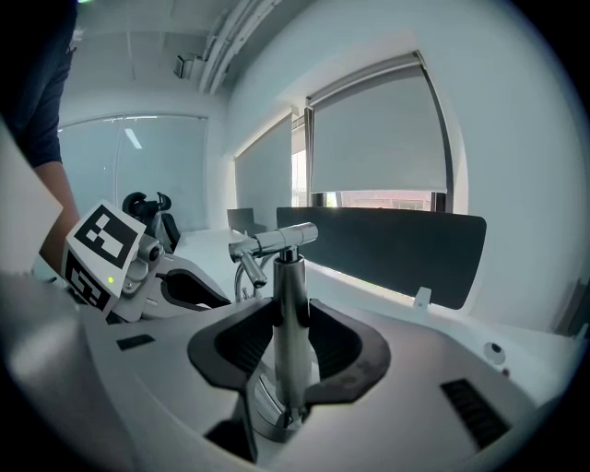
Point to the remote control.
not visible
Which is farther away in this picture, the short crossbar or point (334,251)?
point (334,251)
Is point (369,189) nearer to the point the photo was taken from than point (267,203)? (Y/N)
Y
